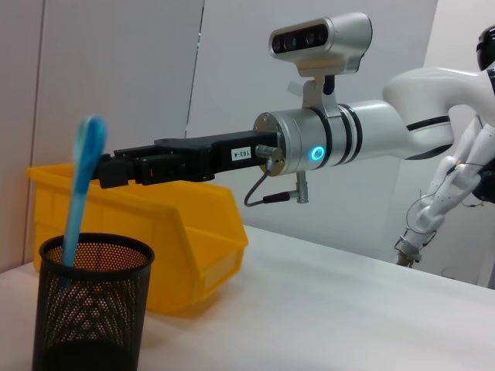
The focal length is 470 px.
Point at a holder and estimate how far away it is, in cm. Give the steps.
Pixel: (93, 301)
Edge pixels: (38, 300), (145, 307)
Apparent size = sqrt((145 - 38)^2 + (307 - 300)^2) = 107 px
Real size: about 7.5 cm
Depth = focal length * real size / apparent size = 470 * 7.5 / 107 = 32.9 cm
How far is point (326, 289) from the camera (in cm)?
63.5
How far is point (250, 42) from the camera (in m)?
0.859
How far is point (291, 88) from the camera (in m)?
0.849
